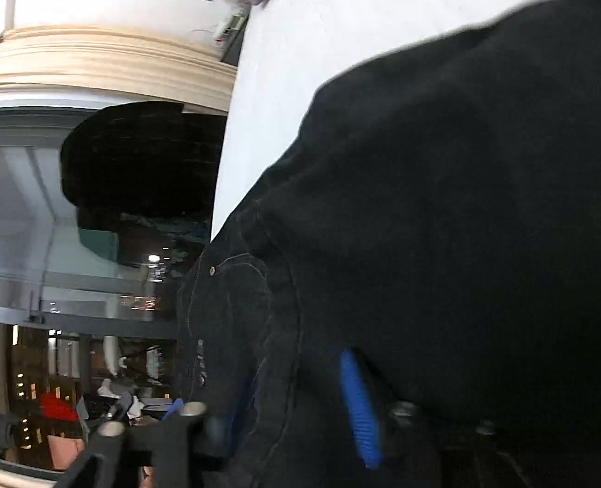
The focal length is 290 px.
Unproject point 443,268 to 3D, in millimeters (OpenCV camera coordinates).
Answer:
(50, 7, 91)

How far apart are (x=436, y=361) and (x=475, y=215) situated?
52 millimetres

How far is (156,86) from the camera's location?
1366mm

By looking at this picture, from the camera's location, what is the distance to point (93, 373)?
1877 millimetres

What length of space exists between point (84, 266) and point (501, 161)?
119.67 inches

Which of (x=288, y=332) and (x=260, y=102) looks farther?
(x=260, y=102)

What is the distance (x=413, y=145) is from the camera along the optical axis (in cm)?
10.6

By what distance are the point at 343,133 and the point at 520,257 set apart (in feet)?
0.347

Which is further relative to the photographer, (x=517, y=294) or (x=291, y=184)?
(x=291, y=184)

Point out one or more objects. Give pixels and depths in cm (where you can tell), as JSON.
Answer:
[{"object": "jeans", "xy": [459, 239], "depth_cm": 8.8}, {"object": "dark window", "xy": [43, 262]}]

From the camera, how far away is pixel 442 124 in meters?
0.096

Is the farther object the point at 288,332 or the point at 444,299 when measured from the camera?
the point at 288,332

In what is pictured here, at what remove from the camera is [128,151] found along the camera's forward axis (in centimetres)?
94.4

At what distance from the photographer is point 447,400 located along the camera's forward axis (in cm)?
7.7

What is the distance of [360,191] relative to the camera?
0.127 metres

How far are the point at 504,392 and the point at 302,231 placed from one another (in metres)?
0.122

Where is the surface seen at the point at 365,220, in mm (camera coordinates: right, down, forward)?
(28, -11, 122)

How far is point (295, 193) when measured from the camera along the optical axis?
16.5 cm
